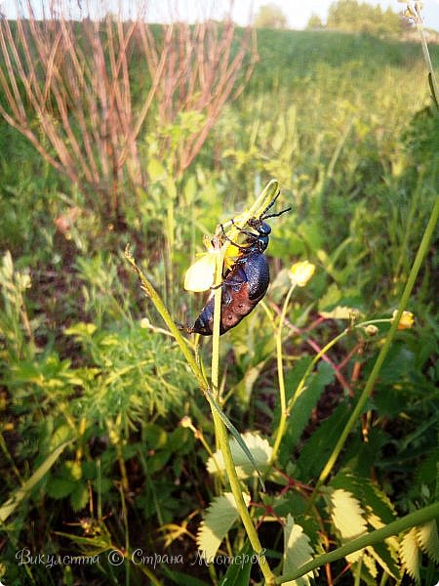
A gripper closing on the blue-black beetle needs an opening of about 0.9 cm.
Measured from the camera, the farther of the serrated green leaf near x=307, y=404 and the yellow flower near x=201, y=272 is the serrated green leaf.
Measured point to point, the yellow flower near x=201, y=272 and the small green leaflet near x=235, y=435 are 3.2 cm apart.
The range from the camera to the blue-black beetle is 15.2 cm.
Judging from the image, the blue-black beetle is about 3.3 cm long.
Of the green plant stem near x=281, y=377 and the small green leaflet near x=235, y=435, the one nearer the lens is the small green leaflet.
